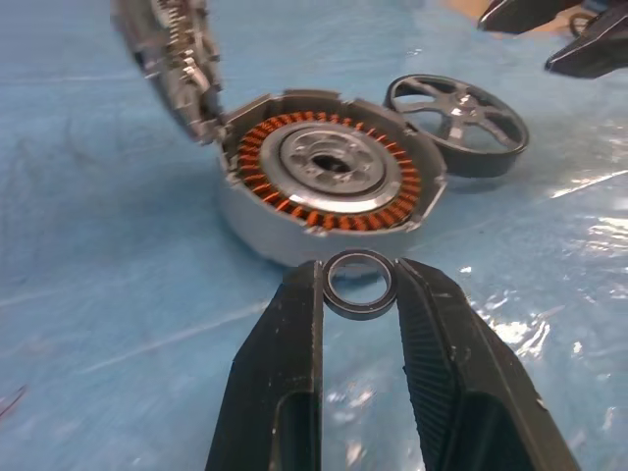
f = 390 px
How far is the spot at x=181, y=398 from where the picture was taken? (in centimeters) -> 11.2cm.
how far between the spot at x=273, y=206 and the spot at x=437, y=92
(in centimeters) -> 14.1cm.
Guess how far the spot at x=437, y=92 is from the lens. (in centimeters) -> 22.7cm.
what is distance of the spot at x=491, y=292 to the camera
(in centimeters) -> 15.9cm.
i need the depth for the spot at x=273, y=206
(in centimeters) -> 14.4cm.
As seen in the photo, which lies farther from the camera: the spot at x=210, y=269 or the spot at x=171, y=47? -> The spot at x=210, y=269.
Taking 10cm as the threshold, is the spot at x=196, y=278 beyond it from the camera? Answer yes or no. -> Yes.
